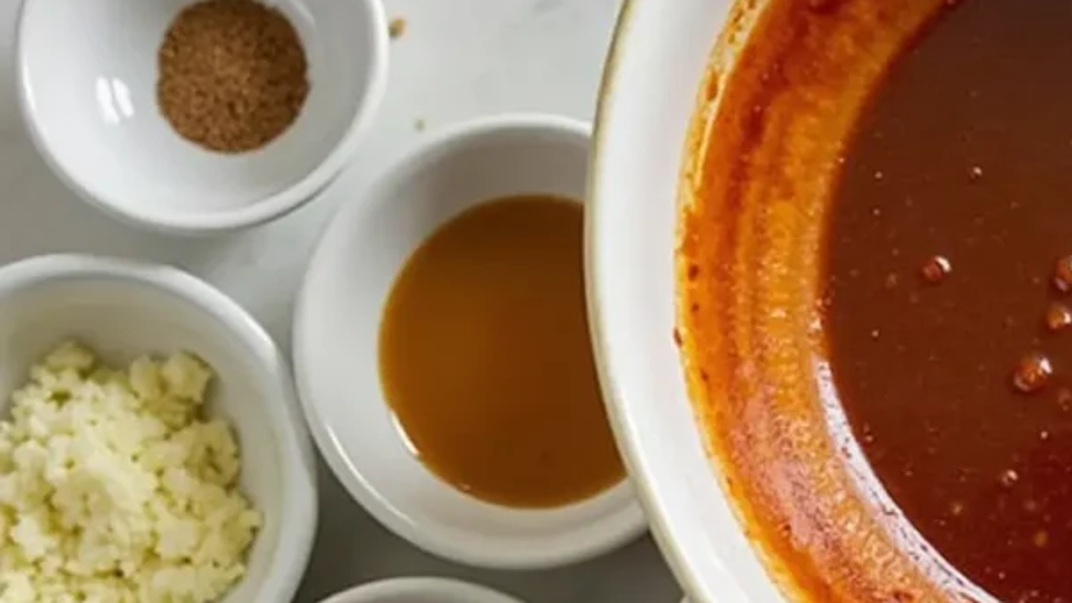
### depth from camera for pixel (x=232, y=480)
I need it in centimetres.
Approximately 69.5 centimetres.

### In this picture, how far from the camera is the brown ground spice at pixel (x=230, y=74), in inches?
Around 27.9 inches.

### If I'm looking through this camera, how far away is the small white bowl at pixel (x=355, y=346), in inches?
It's about 27.2 inches away.

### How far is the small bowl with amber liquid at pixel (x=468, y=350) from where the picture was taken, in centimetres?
Its depth is about 70.0 centimetres.

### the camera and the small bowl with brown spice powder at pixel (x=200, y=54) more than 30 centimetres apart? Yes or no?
yes

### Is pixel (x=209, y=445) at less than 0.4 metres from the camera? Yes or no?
no

